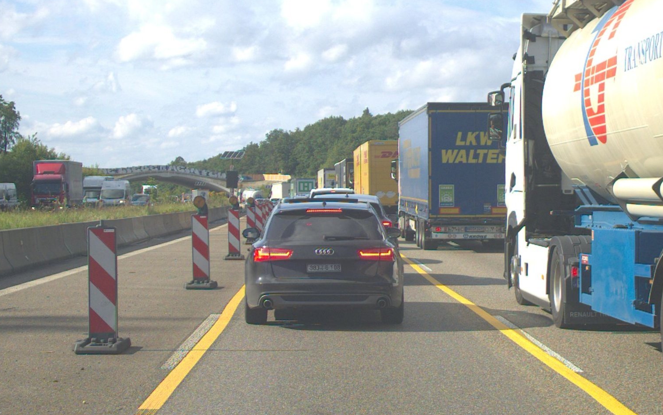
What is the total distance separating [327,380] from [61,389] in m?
2.20

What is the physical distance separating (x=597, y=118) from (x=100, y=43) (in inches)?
195

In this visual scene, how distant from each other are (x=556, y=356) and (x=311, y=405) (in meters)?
4.05

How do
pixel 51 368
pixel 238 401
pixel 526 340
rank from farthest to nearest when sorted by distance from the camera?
pixel 526 340, pixel 51 368, pixel 238 401

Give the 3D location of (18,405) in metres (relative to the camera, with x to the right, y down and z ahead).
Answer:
(-2.25, 1.41, 10.86)

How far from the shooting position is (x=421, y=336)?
1637cm

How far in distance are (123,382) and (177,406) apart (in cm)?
150

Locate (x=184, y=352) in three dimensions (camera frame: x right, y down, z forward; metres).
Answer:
(-1.43, 1.39, 14.64)

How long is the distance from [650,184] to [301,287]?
181 inches

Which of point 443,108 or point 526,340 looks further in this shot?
point 443,108

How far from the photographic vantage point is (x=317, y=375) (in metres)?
12.8

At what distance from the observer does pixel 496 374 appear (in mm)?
12782

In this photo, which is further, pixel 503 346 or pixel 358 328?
pixel 358 328

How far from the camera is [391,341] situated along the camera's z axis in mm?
15991

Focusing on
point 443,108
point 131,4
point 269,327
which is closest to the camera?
point 131,4

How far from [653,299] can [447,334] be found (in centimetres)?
412

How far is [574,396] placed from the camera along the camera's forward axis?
11.6 m

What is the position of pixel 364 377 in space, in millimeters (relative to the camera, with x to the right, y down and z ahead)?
(273, 1413, 12648)

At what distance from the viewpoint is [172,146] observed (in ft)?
48.6

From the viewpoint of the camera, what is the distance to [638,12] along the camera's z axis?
14.3 m

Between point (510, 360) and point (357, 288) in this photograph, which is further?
point (357, 288)

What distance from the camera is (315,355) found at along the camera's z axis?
46.6 feet

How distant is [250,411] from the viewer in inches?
419
